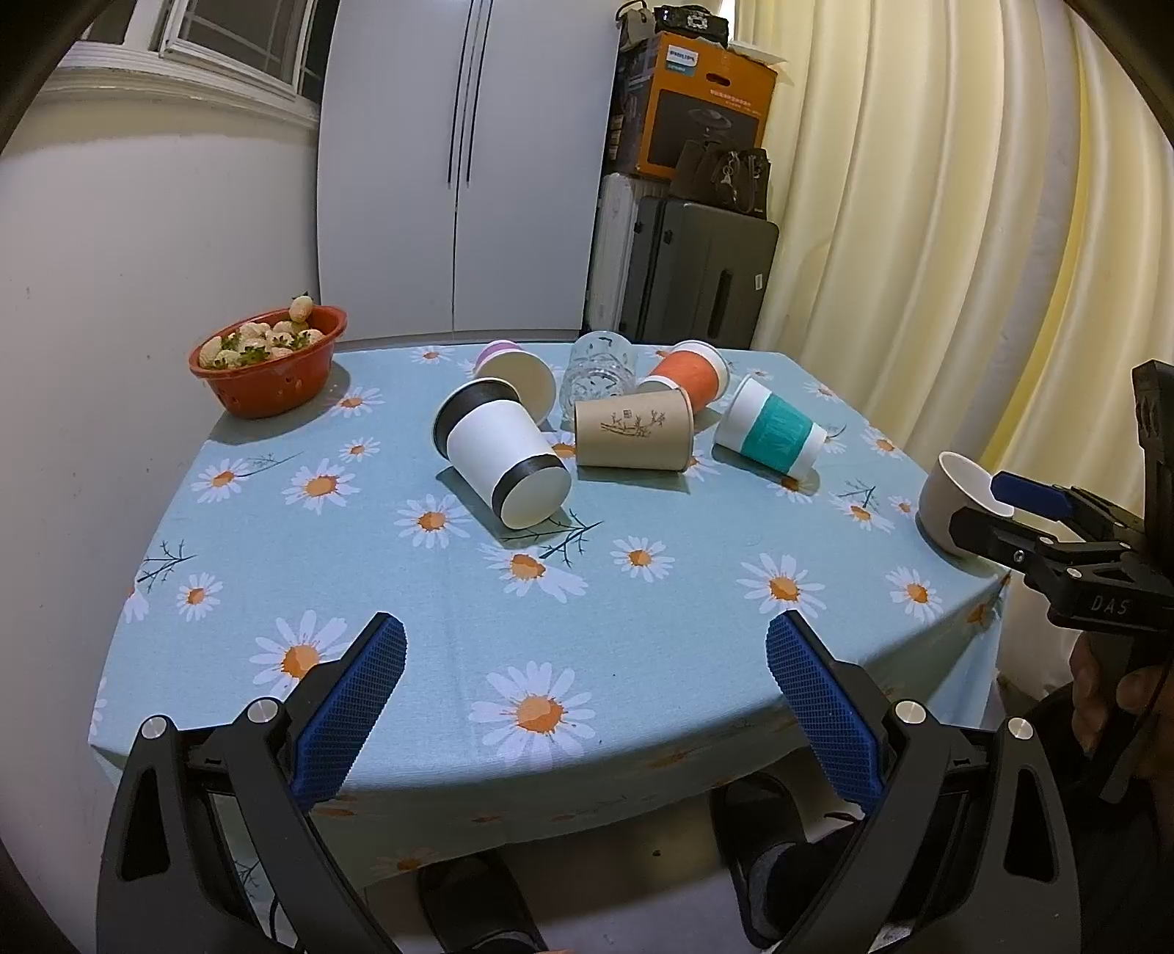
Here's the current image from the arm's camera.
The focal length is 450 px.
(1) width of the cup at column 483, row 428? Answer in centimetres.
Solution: 6 cm
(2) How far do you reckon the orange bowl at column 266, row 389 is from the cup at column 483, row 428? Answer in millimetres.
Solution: 245 mm
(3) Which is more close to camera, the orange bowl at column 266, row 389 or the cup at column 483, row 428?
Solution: The cup
